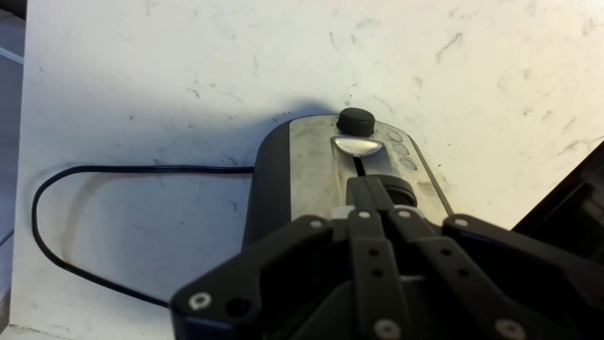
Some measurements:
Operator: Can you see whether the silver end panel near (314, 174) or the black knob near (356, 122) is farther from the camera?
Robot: The black knob.
